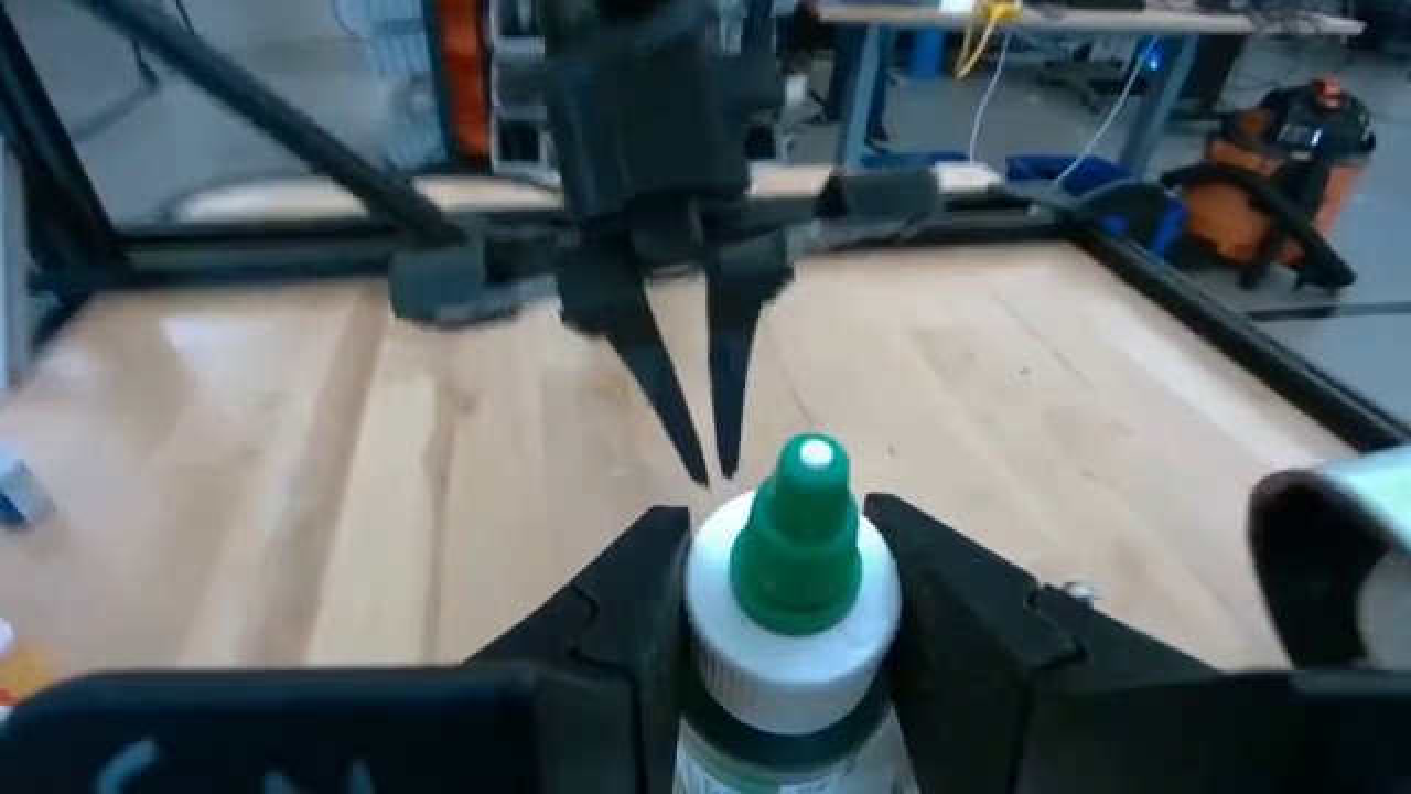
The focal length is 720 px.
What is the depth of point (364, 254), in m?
0.480
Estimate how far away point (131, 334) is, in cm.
42.4
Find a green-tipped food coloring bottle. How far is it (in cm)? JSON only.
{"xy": [788, 578], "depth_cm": 7.4}
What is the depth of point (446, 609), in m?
0.287
